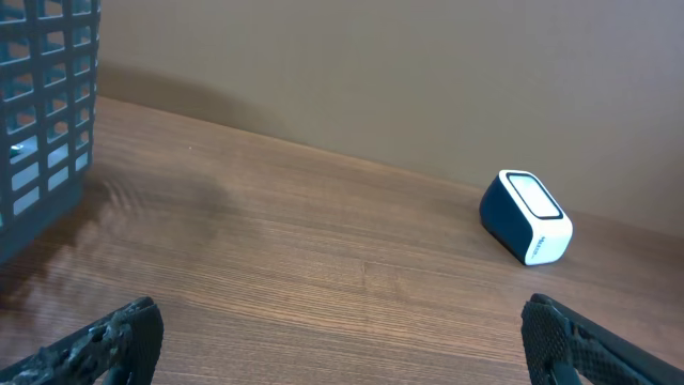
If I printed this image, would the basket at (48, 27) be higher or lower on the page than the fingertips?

higher

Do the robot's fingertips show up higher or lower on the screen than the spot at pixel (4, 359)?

higher

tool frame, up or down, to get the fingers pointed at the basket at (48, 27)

up

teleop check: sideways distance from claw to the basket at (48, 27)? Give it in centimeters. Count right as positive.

-19.6

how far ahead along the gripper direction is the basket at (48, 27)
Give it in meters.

0.184

